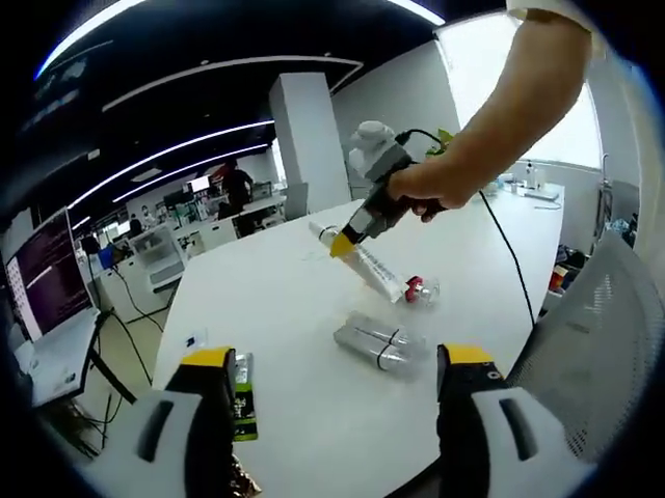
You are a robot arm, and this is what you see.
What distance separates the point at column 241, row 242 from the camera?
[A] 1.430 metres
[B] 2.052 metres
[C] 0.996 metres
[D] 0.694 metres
[C] 0.996 metres

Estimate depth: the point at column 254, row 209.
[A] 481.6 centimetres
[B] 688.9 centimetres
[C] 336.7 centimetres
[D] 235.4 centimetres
[D] 235.4 centimetres

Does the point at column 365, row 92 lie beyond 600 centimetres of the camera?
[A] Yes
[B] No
[B] No

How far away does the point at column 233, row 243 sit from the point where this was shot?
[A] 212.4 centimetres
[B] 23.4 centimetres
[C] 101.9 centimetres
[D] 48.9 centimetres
[C] 101.9 centimetres

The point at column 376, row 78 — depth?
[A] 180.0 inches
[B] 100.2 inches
[B] 100.2 inches

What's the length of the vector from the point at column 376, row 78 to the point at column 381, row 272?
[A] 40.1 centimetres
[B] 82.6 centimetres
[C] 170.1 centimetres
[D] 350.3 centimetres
[D] 350.3 centimetres

